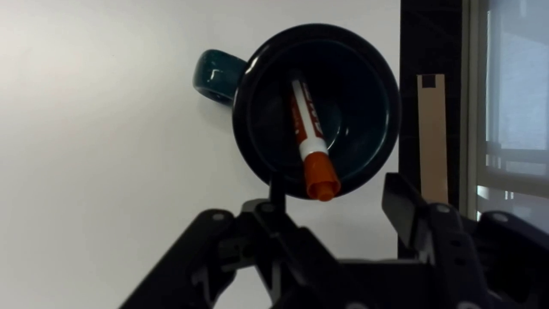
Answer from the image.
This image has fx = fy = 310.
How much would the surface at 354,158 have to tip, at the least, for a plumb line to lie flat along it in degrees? 15 degrees
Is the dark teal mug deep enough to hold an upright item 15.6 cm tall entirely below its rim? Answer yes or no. No
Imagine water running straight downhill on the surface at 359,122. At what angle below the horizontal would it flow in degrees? 79 degrees
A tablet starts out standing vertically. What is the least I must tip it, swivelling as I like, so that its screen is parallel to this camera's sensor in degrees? 82 degrees
